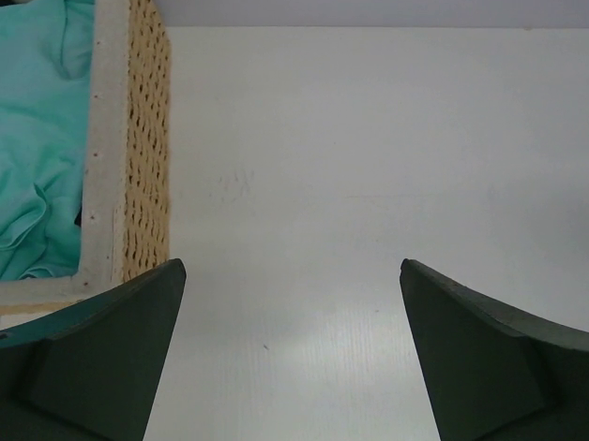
Query: Which object lies further away from the lens, the turquoise t-shirt located at <35, 136> or the spot at <365, 35>? Reply in plain English.
Result: the spot at <365, 35>
Query: Assess if the spot at <258, 301> is at a larger distance from the camera than the spot at <106, 78>. Return a boolean.
Result: True
Query: Find the distance between the spot at <57, 284> and the camera. Use millimetres. Reply in plain English.
Result: 242 millimetres or so.
Query: What is the direct line distance between the turquoise t-shirt located at <35, 136> and the spot at <57, 284>? Use millimetres. Reply in plain English.
Result: 193 millimetres
Query: Which is the more distant of the spot at <217, 414> and the spot at <499, 431>? Reply in plain English.
Result: The spot at <217, 414> is further.
Query: how far is the spot at <185, 320> from the spot at <365, 35> in real life
Use millimetres. Reply in plain English.
Result: That's roughly 453 millimetres.
